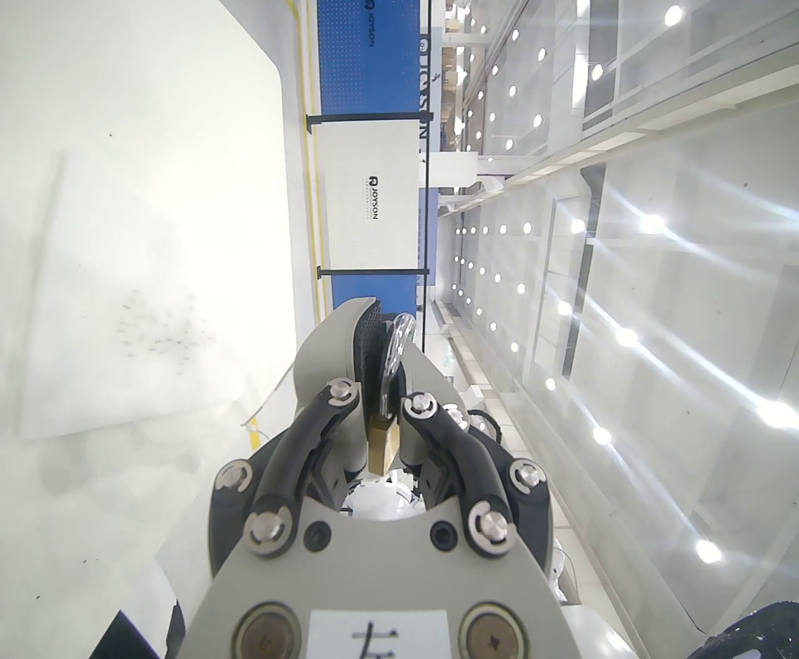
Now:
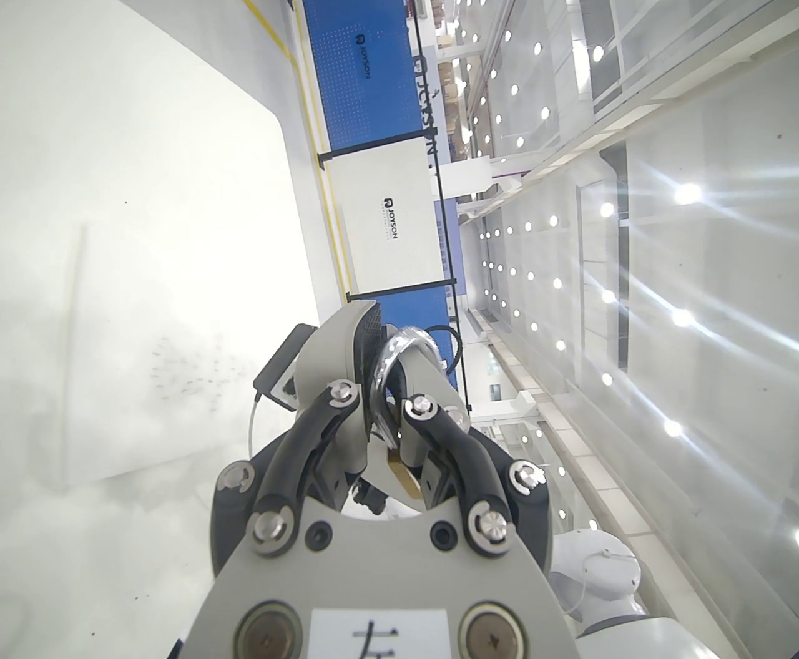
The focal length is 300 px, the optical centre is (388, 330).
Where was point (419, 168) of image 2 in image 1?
[408, 151]
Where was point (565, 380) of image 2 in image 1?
[513, 380]
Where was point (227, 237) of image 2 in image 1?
[213, 190]
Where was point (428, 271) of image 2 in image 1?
[402, 257]
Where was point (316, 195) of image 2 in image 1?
[299, 158]
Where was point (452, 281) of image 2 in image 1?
[425, 271]
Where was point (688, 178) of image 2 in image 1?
[654, 209]
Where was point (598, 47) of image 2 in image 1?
[598, 66]
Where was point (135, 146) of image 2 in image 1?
[130, 75]
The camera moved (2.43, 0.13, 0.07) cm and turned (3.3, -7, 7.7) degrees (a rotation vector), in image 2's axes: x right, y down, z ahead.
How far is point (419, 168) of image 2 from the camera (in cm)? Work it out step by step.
Same point in image 1: (408, 151)
Lens distortion: small
Corrected for the turn = (408, 151) rotated by (-3.3, 7, -7.7) degrees = (421, 168)
Parallax in x = 421 - 419 = 2 px, too small to triangulate
Depth by eye: about 270.4 cm
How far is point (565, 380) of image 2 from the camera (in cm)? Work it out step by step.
Same point in image 1: (513, 380)
Lens distortion: small
Corrected for the turn = (513, 380) rotated by (-3.3, 7, -7.7) degrees = (567, 381)
Parallax in x = 567 - 565 = 2 px, too small to triangulate
Depth by eye: about 714.8 cm
